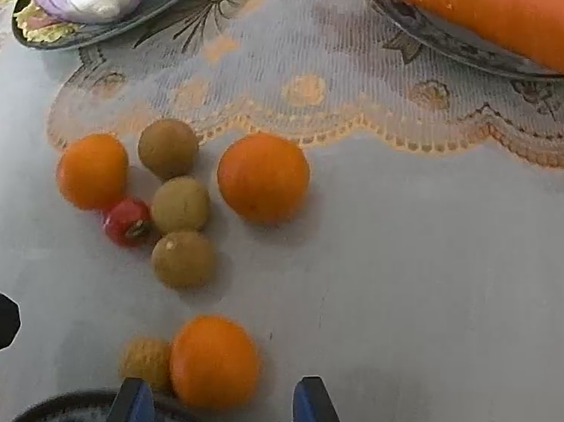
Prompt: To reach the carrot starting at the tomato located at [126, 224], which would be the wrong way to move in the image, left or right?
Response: Left.

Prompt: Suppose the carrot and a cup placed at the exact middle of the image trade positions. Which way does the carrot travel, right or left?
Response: Left.

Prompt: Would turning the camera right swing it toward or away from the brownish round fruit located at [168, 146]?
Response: Away from.

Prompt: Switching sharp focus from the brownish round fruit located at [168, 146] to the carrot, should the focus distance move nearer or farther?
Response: Nearer.

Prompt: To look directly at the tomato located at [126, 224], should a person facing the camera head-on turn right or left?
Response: Right.

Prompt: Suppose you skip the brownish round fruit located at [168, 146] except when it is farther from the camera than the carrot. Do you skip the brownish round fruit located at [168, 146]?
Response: No.

